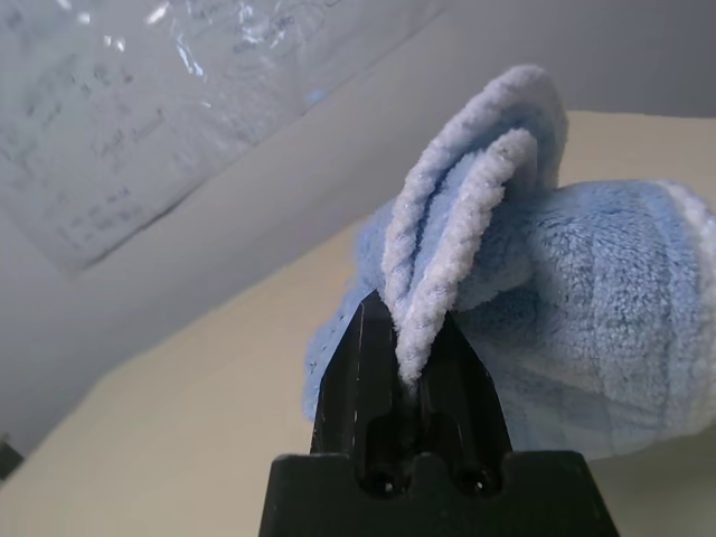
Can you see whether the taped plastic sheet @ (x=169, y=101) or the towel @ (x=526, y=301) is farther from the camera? Of the taped plastic sheet @ (x=169, y=101) and the towel @ (x=526, y=301), the one farther from the camera is the taped plastic sheet.
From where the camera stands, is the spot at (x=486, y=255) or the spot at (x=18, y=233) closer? In the depth comparison of the spot at (x=486, y=255) and the spot at (x=18, y=233), the closer one is the spot at (x=486, y=255).
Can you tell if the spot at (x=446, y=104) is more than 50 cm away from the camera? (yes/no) Yes.
